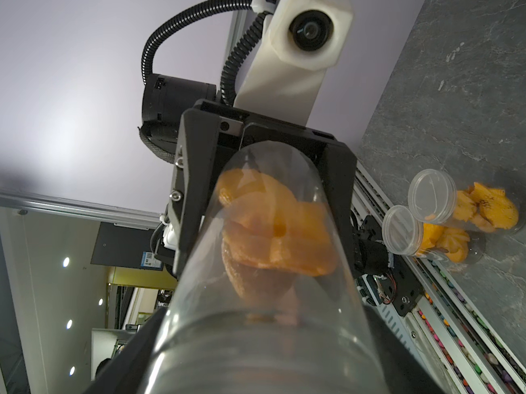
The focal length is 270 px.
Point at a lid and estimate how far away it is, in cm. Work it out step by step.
Pixel: (432, 197)
Opposite edges: (427, 222), (437, 170)
Span in pixels = √((437 - 427)² + (222 - 170)²) = 53 px
Physical span ≈ 6.1 cm
Distance from the camera = focal length × physical span / span in pixels = 270 × 6.1 / 53 = 31.1 cm
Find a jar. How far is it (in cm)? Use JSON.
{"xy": [480, 207], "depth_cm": 36.0}
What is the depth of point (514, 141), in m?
0.36
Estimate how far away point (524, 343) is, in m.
0.32
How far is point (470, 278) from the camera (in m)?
0.39
